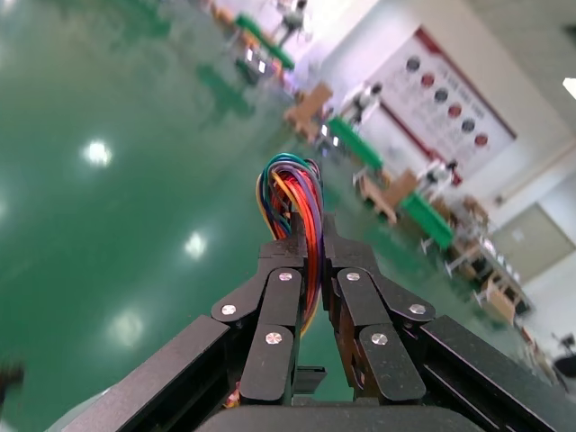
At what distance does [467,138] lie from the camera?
5622 mm

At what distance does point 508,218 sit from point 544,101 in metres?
1.688

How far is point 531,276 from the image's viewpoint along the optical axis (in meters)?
5.963

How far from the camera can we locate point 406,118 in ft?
18.243

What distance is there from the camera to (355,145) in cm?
464.5

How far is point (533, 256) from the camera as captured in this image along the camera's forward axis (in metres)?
5.843

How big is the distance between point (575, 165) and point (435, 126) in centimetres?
208.0

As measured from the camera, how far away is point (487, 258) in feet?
17.788

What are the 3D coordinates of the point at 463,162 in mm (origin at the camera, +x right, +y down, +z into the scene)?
(2569, -782, 5730)

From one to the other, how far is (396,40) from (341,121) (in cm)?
164.3

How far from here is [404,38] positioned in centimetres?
520.4

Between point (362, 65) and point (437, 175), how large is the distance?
71.28 inches

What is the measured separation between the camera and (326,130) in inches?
184.45

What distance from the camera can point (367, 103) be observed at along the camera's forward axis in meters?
4.842

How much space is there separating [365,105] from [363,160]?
70.0 centimetres

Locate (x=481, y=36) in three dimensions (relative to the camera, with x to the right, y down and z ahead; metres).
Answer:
(2.561, -2.372, 5.176)

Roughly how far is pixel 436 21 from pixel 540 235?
3405 millimetres

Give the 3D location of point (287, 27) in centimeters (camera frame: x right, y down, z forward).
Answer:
(-0.6, -234.1, 488.0)
